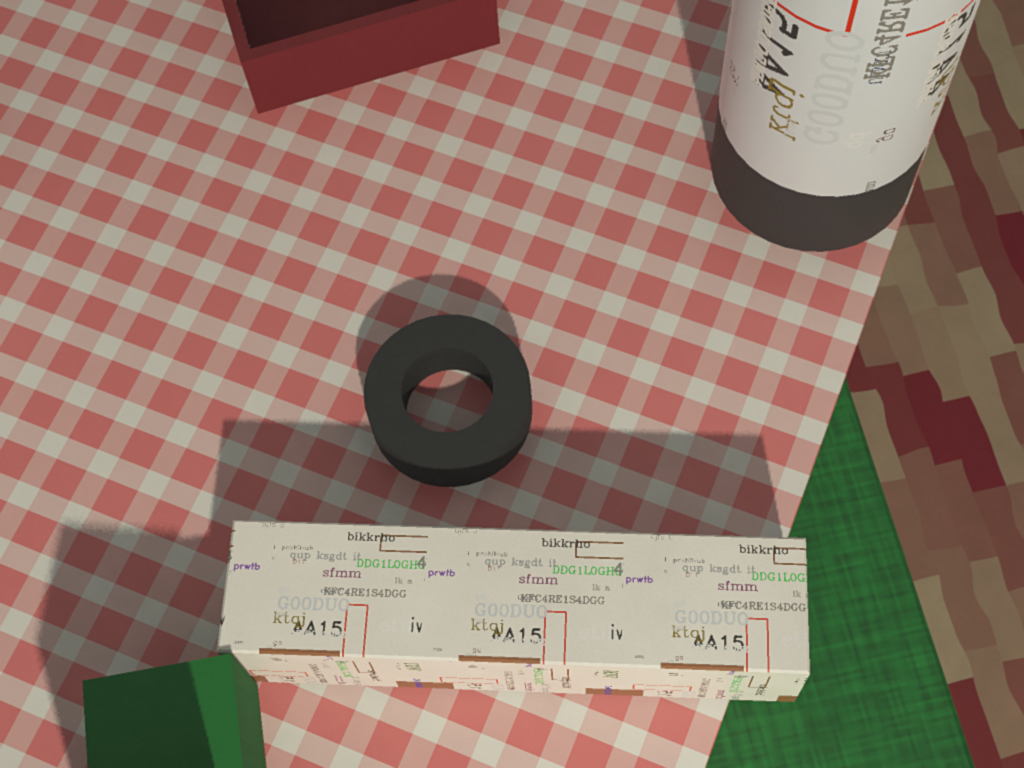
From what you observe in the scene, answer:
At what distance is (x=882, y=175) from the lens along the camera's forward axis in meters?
0.53

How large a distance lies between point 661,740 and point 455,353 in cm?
15.0

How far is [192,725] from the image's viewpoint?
471 millimetres

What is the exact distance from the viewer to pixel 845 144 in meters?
0.51

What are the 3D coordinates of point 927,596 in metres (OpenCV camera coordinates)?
(0.375, 0.192, 1.407)

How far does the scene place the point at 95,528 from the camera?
54.3 centimetres

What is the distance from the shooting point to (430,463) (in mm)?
527

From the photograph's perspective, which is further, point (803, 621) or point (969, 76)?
point (969, 76)

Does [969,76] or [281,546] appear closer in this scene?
[281,546]

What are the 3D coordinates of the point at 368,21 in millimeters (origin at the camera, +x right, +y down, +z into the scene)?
(-54, -136, 585)

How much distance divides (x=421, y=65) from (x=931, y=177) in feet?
3.53

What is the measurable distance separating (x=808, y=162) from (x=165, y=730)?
0.28 m

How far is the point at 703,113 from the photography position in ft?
1.98

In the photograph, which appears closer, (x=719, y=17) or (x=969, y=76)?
(x=719, y=17)

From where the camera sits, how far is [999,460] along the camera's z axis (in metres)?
1.46

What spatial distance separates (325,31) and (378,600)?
0.22 meters

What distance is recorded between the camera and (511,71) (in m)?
0.61
